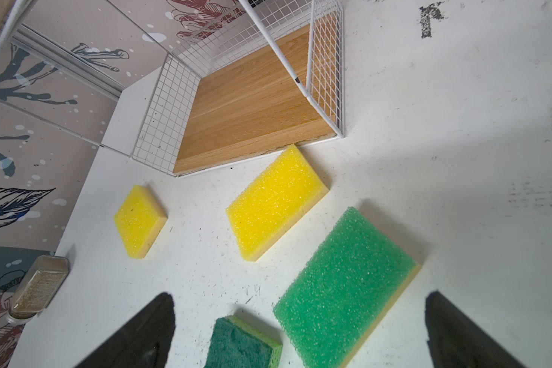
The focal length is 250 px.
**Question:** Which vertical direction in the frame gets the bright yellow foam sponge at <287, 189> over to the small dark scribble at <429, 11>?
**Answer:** Up

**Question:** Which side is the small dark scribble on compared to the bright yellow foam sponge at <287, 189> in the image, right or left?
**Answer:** Right

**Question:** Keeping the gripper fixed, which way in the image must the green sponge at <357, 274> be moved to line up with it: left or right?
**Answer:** Left

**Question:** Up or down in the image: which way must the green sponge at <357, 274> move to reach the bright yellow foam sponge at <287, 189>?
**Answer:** Up

